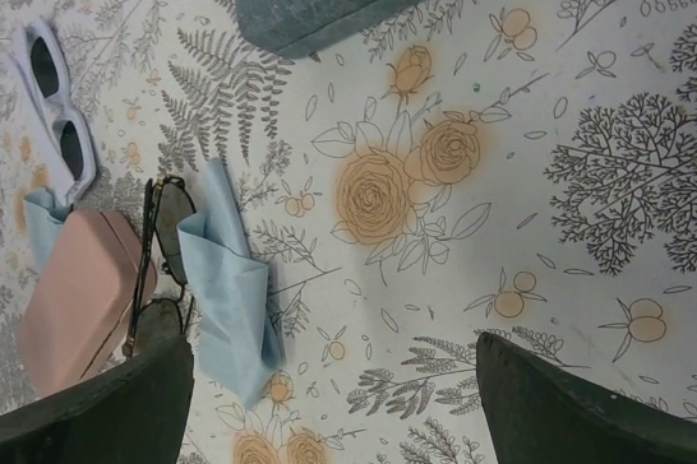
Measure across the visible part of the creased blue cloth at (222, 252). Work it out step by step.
Actual span ≈ 13.8 cm
Edges: (209, 163), (247, 407)
Apparent span = √((247 - 209)² + (407 - 163)²) = 247 px
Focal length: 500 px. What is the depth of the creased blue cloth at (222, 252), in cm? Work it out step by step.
Depth = focal length · actual span / apparent span = 500 · 13.8 / 247 = 27.9 cm
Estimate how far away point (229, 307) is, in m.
0.281
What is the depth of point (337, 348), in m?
0.250
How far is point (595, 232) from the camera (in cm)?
17.7
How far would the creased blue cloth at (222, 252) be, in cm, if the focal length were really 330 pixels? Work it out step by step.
Depth = focal length · actual span / apparent span = 330 · 13.8 / 247 = 18.4 cm
